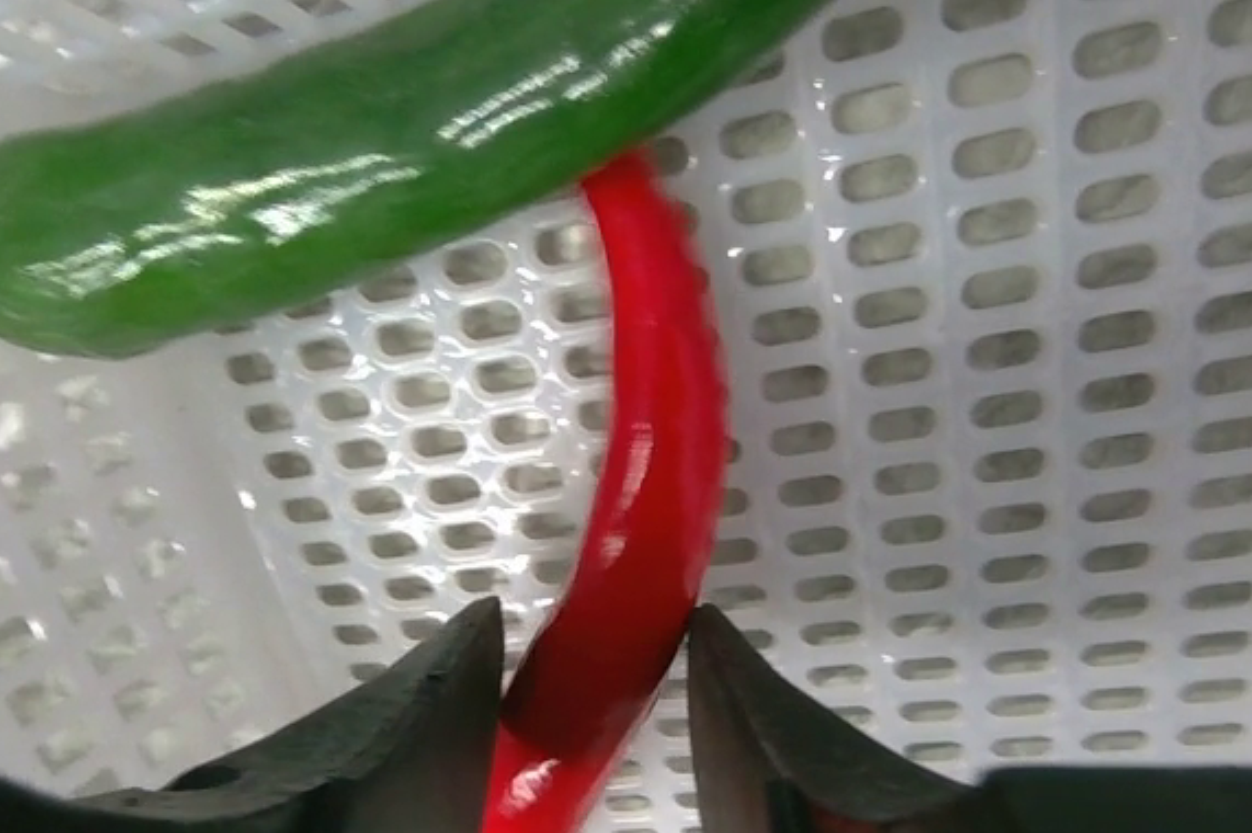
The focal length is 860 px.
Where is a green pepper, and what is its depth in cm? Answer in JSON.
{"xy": [218, 204], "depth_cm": 11.0}
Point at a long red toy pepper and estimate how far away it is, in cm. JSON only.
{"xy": [584, 687], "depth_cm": 13.9}
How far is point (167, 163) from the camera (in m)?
0.11
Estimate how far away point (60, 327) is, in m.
0.12
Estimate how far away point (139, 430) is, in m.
0.15
